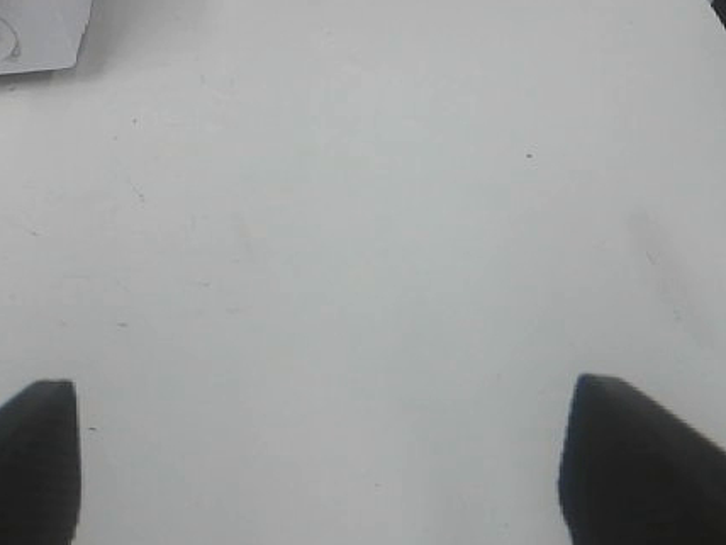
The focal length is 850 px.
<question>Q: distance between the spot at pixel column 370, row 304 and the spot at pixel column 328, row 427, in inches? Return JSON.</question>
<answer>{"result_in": 2.6}</answer>
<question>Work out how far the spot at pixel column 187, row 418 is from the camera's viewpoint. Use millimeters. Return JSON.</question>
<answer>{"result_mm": 380}</answer>
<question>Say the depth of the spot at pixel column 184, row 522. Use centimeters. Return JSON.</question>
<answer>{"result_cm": 35.4}</answer>
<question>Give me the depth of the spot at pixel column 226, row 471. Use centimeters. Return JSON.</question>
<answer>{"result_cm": 36.6}</answer>
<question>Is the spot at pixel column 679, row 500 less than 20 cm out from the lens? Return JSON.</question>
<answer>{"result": true}</answer>
